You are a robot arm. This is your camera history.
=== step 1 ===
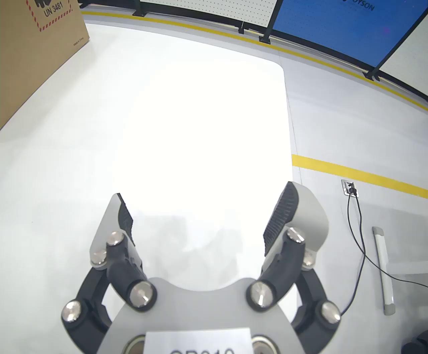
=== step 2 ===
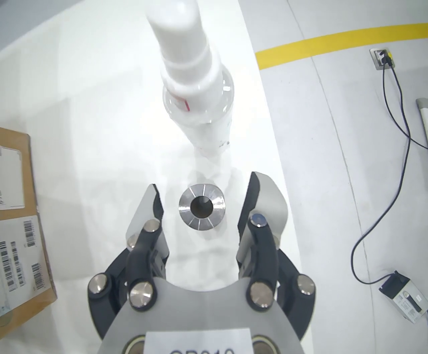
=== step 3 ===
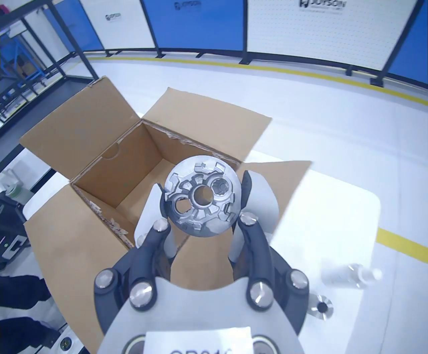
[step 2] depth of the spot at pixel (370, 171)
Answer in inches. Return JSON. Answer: {"value_in": 27.9}
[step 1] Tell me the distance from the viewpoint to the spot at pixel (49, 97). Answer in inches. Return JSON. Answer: {"value_in": 9.8}
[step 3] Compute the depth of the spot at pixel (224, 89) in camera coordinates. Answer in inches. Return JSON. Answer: {"value_in": 72.4}
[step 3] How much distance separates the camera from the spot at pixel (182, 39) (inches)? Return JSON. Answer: {"value_in": 87.0}
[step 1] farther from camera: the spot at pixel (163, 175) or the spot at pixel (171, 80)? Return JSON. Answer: {"value": "spot at pixel (171, 80)"}
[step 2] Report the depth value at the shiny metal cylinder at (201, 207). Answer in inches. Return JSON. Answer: {"value_in": 5.1}
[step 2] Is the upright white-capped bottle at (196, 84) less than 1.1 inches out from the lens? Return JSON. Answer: {"value": false}
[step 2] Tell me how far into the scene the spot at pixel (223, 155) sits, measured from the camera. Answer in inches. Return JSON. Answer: {"value_in": 7.2}
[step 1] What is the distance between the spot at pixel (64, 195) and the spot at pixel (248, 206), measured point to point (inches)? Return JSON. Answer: {"value_in": 9.2}
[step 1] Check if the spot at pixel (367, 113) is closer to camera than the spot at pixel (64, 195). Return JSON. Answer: {"value": false}
